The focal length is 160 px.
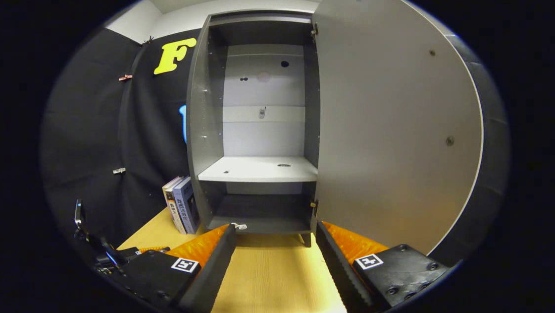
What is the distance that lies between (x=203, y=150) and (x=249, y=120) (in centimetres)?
26.3

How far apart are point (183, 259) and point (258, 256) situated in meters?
0.487

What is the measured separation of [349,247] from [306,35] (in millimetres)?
714

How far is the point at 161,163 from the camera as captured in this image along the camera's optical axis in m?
0.788

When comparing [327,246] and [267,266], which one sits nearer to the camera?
[327,246]

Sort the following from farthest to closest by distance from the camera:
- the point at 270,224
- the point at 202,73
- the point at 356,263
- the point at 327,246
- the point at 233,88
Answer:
1. the point at 233,88
2. the point at 270,224
3. the point at 202,73
4. the point at 327,246
5. the point at 356,263

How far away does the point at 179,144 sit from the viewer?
31.15 inches

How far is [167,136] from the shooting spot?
770 mm

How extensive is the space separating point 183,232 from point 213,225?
0.721 feet

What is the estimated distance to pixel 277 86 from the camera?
0.606m

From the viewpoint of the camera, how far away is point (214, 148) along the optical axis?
0.529 meters

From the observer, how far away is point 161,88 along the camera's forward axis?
0.706 m

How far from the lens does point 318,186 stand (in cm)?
42.7

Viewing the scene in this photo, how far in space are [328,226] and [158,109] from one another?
3.470 feet

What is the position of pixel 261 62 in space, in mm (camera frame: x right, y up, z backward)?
(-67, 463, -576)

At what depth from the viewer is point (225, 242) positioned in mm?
109

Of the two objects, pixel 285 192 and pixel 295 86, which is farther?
pixel 285 192

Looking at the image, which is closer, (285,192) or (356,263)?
(356,263)

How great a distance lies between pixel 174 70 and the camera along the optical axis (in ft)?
2.291

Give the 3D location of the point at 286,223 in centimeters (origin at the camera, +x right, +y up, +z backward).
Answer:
(3.2, -26.2, -50.0)

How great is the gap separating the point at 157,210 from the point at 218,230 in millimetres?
1097

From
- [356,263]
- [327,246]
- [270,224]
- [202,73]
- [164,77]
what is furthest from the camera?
[164,77]

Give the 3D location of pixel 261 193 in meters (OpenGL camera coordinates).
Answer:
(-0.075, -0.196, -0.715)
